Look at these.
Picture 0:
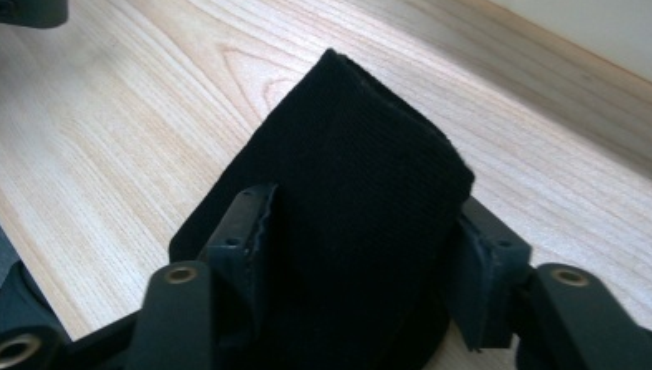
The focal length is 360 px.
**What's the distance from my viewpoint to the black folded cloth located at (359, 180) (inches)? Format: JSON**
{"result_in": 3.2}

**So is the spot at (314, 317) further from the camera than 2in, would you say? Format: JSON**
{"result": true}

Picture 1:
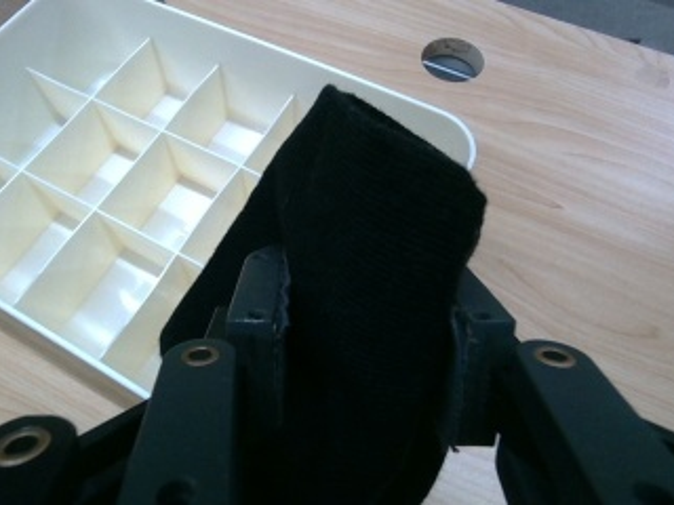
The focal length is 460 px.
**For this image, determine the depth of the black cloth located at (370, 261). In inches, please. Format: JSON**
{"result_in": 3.0}

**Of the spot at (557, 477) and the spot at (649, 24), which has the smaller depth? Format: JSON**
{"result": "spot at (557, 477)"}

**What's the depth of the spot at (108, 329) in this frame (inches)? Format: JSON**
{"result_in": 10.5}

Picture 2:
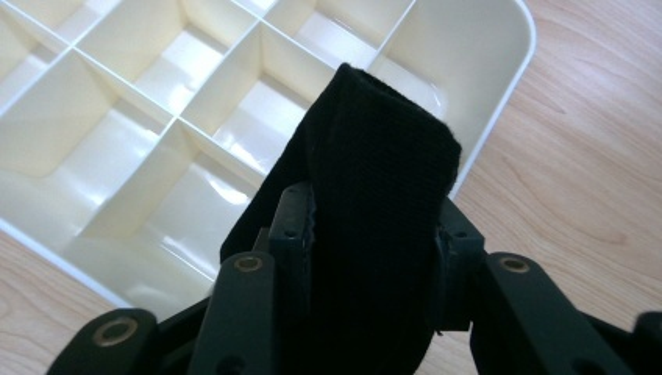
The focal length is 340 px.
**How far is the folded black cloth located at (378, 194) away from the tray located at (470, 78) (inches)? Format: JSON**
{"result_in": 6.2}

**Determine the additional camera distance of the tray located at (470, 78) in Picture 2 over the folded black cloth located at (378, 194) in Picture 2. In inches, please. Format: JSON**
{"result_in": 4.9}

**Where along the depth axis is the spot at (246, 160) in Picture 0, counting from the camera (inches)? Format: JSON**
{"result_in": 4.2}

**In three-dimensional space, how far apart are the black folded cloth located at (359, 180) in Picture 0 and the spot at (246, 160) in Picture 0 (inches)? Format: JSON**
{"result_in": 1.6}

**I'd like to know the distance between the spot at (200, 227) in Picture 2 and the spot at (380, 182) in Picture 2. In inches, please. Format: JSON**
{"result_in": 5.6}

